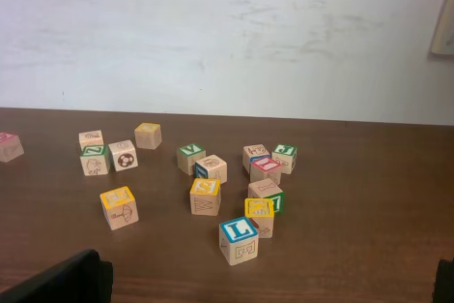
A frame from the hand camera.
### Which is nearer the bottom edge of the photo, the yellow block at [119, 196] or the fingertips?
the fingertips

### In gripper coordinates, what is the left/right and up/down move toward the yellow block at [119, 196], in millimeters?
left 151mm; down 112mm

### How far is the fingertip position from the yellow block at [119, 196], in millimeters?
approx. 287mm

